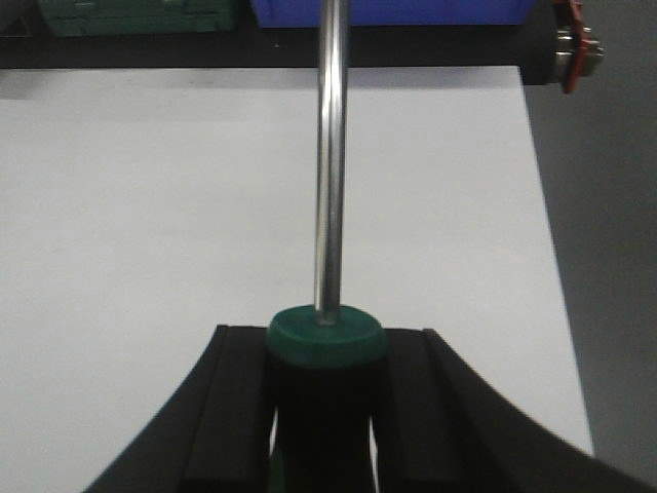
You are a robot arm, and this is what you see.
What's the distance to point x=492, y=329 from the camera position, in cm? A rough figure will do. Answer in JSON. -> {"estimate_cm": 51}
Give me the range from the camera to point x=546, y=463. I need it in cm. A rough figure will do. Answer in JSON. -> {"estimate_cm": 7}
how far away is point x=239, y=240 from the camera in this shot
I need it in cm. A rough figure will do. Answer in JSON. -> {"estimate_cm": 62}
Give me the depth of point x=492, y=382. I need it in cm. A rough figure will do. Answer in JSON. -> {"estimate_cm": 47}
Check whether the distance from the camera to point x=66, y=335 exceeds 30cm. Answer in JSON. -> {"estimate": true}
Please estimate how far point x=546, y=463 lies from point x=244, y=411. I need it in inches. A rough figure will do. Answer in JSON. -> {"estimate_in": 2}
